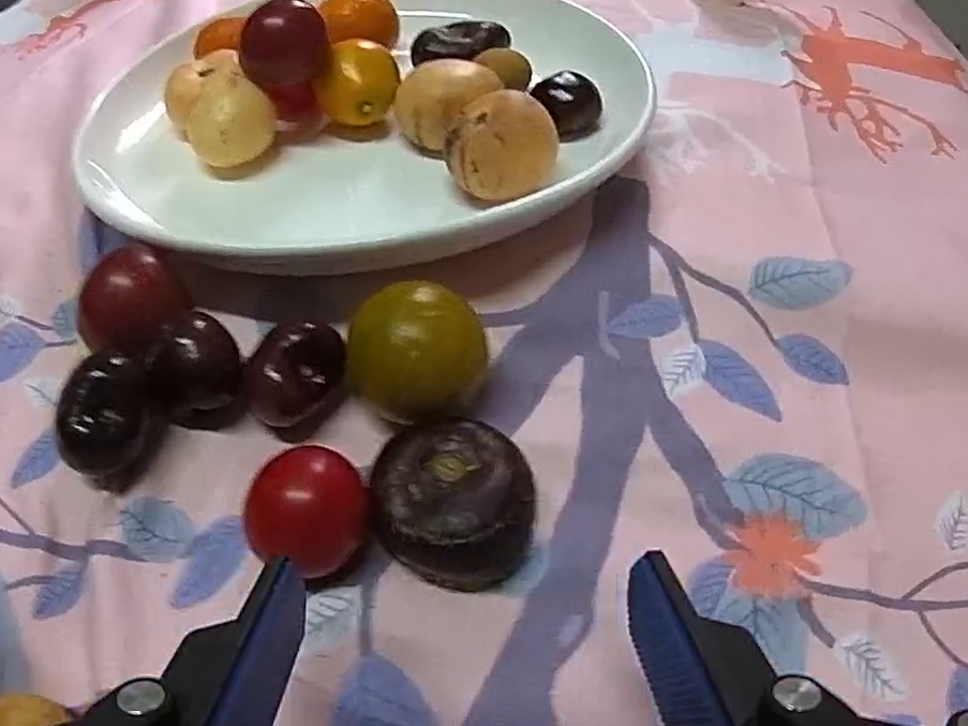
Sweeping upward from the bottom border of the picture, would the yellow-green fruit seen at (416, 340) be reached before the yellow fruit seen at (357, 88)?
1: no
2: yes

2

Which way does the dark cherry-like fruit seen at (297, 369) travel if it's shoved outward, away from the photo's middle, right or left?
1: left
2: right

1

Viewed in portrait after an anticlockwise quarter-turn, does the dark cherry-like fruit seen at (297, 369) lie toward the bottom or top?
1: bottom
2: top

1

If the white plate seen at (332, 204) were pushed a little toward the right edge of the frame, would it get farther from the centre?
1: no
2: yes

1

